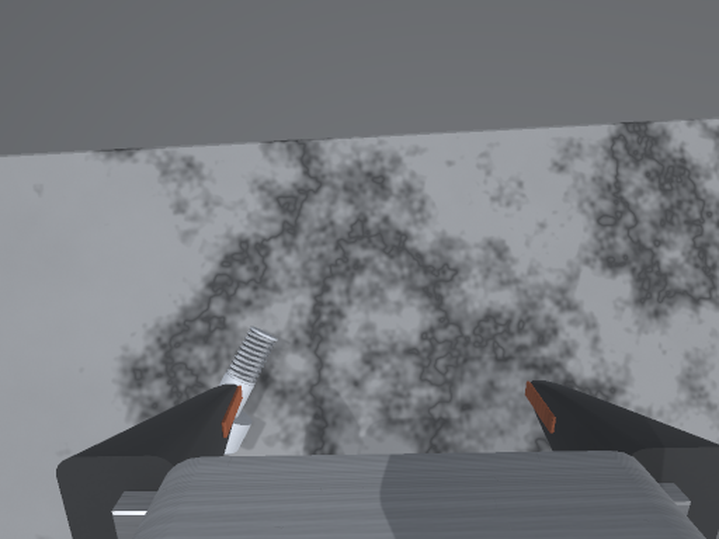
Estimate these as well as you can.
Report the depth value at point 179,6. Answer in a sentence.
It's about 1.107 m away.
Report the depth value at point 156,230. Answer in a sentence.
It's about 0.237 m away.
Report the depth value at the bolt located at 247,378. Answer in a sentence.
It's about 0.213 m away.
